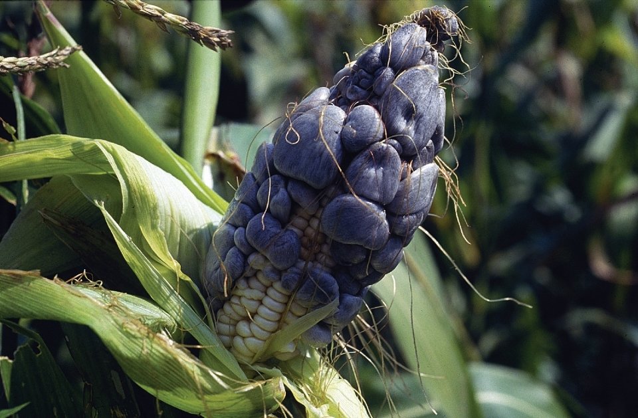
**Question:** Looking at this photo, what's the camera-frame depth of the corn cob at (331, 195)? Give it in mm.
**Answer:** Approximately 477 millimeters.

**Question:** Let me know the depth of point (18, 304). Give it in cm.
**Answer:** Approximately 47 centimeters.

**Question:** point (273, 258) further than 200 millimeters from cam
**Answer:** Yes.

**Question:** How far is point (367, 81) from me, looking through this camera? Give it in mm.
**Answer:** Approximately 480 millimeters.

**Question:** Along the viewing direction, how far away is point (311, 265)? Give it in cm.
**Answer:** Approximately 49 centimeters.

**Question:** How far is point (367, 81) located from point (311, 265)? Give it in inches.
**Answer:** Approximately 4 inches.

